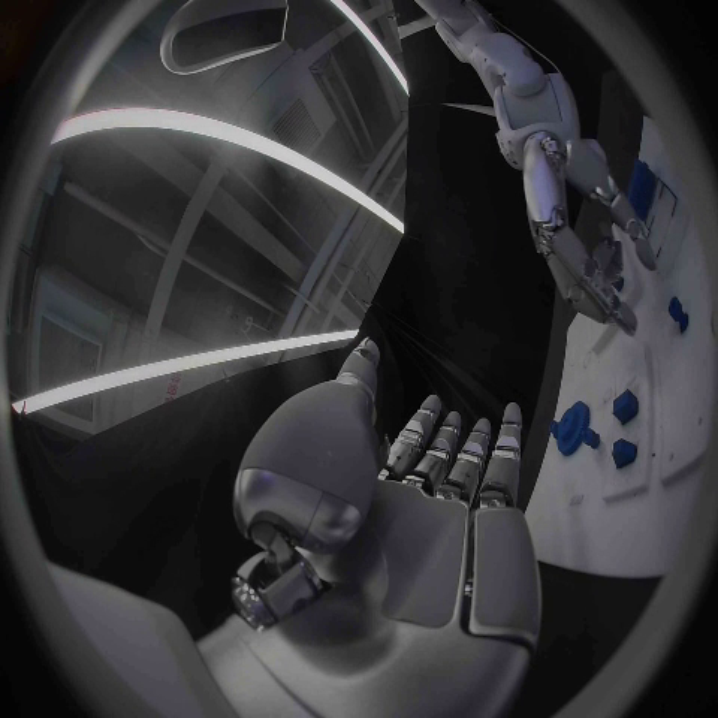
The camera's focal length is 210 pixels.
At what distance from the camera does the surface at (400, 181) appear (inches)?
90.0
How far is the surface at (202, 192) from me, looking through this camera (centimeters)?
128.1
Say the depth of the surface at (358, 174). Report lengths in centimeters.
221.7
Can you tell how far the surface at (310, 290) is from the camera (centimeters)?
251.5
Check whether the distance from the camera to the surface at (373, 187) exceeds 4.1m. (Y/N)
N
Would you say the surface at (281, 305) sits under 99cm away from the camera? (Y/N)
N
